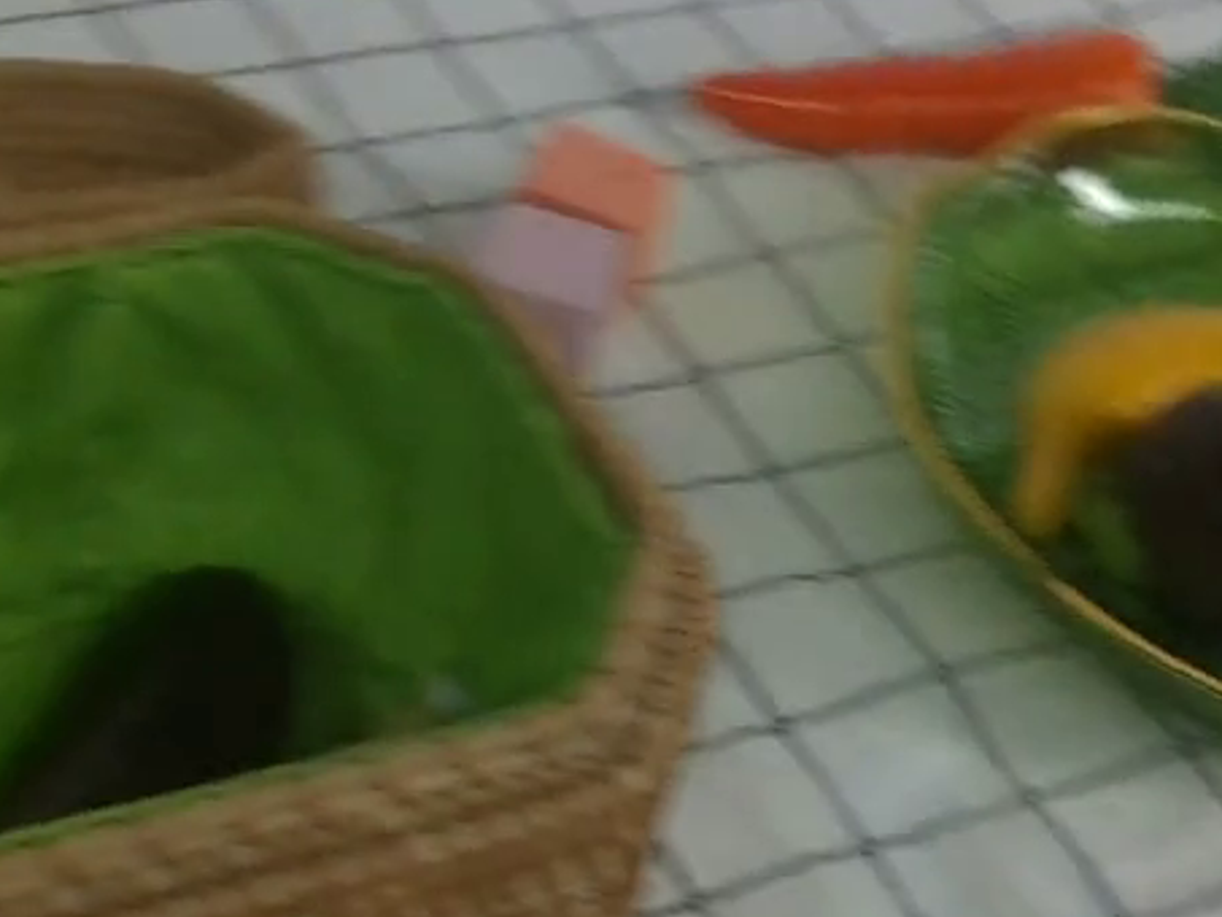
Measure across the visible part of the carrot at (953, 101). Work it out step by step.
Real size ≈ 13.7 cm
Edges: (733, 128), (1161, 76)
Apparent size = √((1161 - 733)² + (128 - 76)²) = 431 px
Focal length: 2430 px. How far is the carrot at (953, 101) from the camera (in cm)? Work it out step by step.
Depth = focal length × real size / apparent size = 2430 × 13.7 / 431 = 77.2 cm
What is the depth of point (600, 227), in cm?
65.7
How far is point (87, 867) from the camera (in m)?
0.385
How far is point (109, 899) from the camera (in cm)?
38.7
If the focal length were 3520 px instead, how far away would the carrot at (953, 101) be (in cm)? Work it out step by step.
Depth = focal length × real size / apparent size = 3520 × 13.7 / 431 = 111.9 cm
